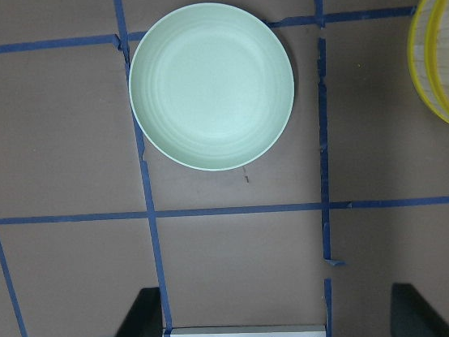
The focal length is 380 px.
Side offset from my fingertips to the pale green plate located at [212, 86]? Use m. That's 0.055 meters to the left.
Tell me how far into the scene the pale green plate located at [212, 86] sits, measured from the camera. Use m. Somewhere near 0.475 meters.
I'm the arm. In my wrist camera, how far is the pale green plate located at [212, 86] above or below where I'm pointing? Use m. Nudge it 0.116 meters up.
